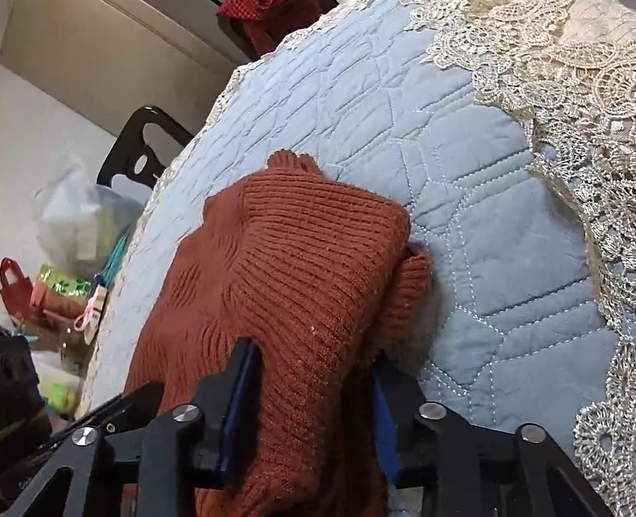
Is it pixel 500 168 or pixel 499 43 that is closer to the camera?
pixel 500 168

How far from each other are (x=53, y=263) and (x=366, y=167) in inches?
45.77

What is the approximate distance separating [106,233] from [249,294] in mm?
998

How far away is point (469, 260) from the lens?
0.372 feet

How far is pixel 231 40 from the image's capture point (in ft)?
3.268

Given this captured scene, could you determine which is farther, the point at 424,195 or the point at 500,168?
the point at 424,195

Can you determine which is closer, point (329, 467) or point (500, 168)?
point (329, 467)

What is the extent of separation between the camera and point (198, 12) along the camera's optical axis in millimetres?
1000

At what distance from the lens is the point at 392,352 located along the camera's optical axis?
0.119 m

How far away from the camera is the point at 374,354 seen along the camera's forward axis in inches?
4.20

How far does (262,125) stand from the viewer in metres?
0.350

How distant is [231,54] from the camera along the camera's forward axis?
1.042m

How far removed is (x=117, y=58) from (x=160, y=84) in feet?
0.694

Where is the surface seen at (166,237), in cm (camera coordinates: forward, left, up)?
(43.3, 20.4, 2.9)

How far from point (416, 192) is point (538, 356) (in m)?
0.089

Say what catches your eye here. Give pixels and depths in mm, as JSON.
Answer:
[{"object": "quilted pale blue cloth", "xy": [473, 199], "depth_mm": 123}]

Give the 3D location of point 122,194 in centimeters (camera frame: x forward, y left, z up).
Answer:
(98.1, 63.7, 21.1)

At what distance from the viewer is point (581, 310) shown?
0.077 m
